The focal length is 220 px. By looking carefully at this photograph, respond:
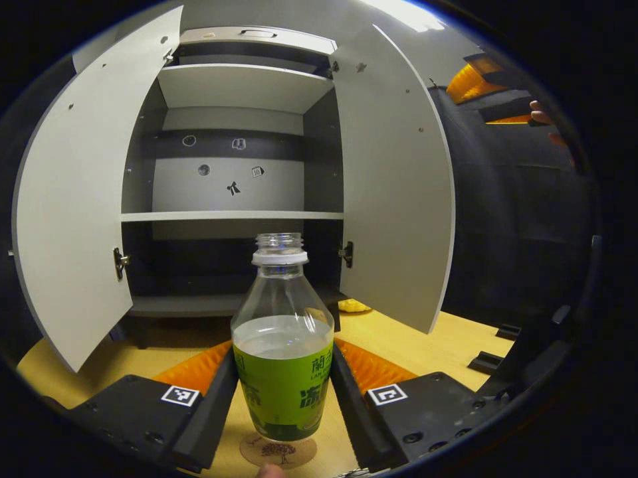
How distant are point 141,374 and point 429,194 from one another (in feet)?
2.019

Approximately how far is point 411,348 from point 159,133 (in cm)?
99.4

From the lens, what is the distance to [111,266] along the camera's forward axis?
214 millimetres

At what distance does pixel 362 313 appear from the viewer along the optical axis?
23.90 inches

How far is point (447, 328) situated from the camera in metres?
0.490

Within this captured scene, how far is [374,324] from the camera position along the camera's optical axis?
1.779 ft

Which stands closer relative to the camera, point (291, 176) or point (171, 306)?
point (171, 306)

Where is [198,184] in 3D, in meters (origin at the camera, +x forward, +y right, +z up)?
(0.559, -0.365, 0.195)

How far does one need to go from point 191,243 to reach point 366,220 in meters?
0.478

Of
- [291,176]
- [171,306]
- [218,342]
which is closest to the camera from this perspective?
[171,306]

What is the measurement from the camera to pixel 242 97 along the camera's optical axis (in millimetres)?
508

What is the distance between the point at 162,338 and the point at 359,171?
632 mm

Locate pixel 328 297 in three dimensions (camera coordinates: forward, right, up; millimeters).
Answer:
(451, 24, -146)

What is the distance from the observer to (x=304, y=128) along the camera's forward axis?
0.682 metres

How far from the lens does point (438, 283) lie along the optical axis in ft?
0.881

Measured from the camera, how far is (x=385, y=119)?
328mm

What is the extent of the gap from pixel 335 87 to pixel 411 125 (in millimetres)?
327

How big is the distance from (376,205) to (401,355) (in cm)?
37.7

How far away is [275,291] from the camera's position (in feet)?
0.371

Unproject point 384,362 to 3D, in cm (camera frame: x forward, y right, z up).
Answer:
(10.4, 4.3, -8.3)

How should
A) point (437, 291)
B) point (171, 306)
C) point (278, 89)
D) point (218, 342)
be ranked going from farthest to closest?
point (278, 89), point (218, 342), point (171, 306), point (437, 291)

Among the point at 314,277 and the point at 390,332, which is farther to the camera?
the point at 314,277
